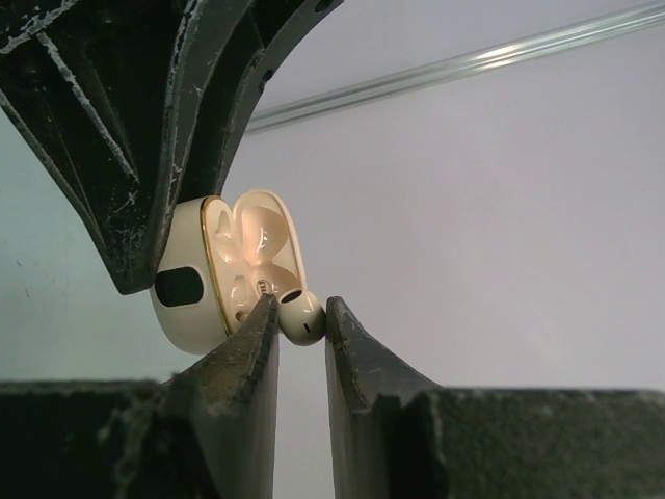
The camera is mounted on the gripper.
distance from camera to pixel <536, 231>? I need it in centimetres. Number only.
76.6
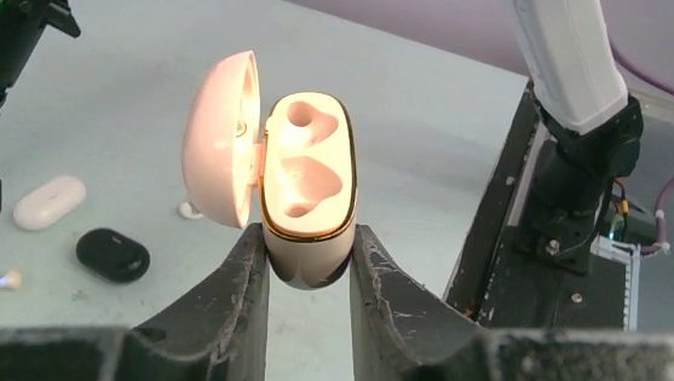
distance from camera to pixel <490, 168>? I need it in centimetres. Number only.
60.8
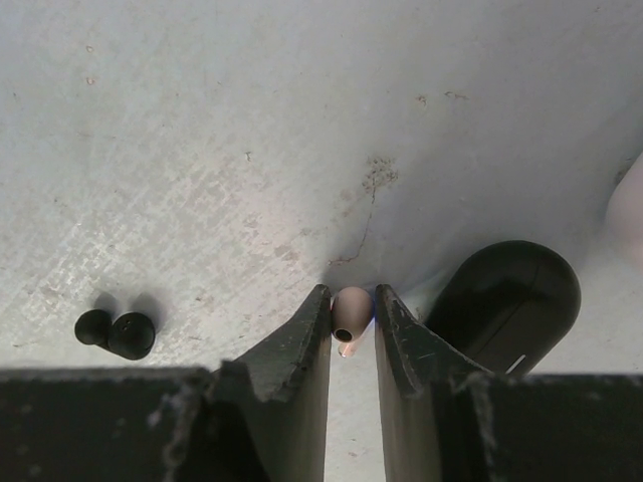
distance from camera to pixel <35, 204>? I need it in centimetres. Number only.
14.3
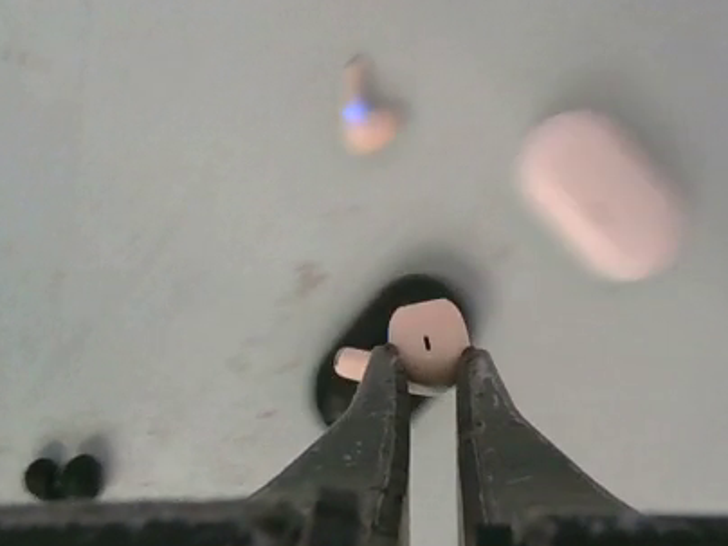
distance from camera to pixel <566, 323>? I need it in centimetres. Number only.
28.3
